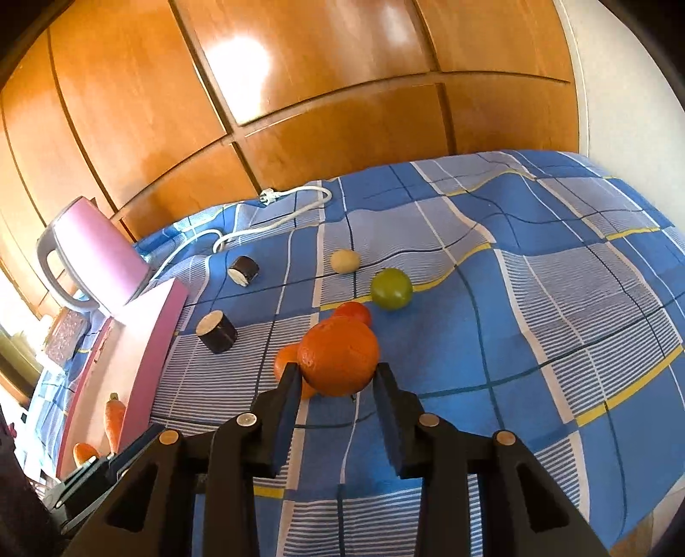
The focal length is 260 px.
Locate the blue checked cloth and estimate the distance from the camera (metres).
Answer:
[535, 321], 0.151 metres

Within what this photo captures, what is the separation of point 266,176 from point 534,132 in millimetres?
579

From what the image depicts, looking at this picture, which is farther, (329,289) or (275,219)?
(275,219)

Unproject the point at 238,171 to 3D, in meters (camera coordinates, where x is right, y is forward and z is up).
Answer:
(-0.192, 0.446, 0.248)

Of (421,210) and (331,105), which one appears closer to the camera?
(421,210)

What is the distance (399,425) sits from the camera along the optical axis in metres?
0.07

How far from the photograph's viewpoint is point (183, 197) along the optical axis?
1.540 feet

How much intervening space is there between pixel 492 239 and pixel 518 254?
34 millimetres

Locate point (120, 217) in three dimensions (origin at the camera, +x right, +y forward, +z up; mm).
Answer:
(-553, 477, 206)

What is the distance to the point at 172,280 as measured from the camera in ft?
1.00

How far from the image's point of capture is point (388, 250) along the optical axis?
0.27 m

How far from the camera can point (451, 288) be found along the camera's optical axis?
0.633ft

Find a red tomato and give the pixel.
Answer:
[358,311]

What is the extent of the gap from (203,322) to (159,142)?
43.8 centimetres

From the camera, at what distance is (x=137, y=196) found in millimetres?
450

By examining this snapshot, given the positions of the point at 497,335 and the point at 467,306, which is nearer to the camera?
the point at 497,335

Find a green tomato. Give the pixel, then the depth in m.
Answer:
(392, 289), 0.193 m

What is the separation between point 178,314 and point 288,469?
0.25m

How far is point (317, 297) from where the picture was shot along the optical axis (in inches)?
9.74

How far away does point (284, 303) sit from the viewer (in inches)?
10.08
